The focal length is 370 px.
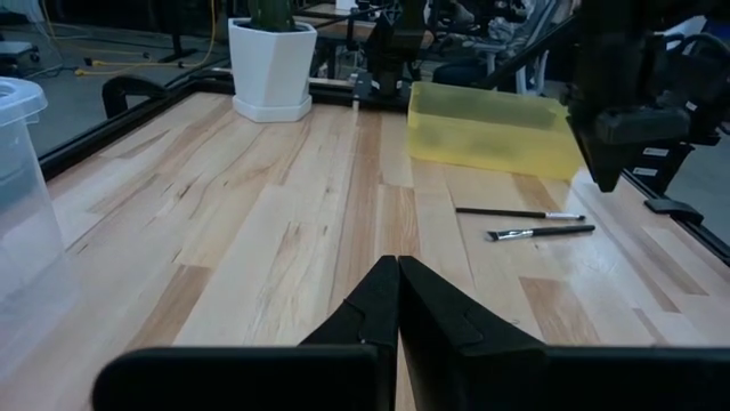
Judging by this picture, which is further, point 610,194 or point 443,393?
point 610,194

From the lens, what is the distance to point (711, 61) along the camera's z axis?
340mm

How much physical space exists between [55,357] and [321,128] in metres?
0.446

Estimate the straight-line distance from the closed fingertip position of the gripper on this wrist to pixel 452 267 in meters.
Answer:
0.242

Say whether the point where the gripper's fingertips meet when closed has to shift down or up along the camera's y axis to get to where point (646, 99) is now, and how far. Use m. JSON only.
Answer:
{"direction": "up", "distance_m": 0.108}

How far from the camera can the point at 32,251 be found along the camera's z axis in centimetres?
22.7

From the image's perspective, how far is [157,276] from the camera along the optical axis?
296 millimetres

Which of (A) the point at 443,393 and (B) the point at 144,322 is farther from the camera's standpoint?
(B) the point at 144,322

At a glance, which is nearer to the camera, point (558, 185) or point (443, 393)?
point (443, 393)

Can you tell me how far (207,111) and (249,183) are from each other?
0.268 m

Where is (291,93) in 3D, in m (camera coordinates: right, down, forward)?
(-0.122, -0.187, 0.593)

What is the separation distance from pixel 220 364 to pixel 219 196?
1.309 feet

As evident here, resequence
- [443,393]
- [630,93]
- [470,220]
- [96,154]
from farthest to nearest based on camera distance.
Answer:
1. [96,154]
2. [470,220]
3. [630,93]
4. [443,393]

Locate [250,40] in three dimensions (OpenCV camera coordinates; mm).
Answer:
(-170, -245, 533)

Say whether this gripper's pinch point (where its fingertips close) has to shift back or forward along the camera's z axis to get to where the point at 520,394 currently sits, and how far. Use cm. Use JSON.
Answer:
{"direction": "back", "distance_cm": 7.0}

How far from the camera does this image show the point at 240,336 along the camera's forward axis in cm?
25.7

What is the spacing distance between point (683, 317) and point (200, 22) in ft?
17.620

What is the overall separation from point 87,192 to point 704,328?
0.592m

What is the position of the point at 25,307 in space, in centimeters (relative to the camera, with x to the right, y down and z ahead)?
(-21.4, 6.2, 22.9)

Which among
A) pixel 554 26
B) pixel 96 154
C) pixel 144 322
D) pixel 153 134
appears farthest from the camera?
pixel 554 26

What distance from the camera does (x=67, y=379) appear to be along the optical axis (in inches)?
8.69

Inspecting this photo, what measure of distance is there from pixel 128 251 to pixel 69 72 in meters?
4.426

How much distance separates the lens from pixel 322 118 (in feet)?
2.092

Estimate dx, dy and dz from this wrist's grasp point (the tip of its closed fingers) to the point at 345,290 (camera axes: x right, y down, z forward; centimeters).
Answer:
(-2.8, 4.7, 19.3)

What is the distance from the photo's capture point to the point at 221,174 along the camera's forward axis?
446 millimetres

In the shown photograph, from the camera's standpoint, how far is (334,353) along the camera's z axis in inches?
1.38

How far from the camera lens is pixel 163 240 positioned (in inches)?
13.19
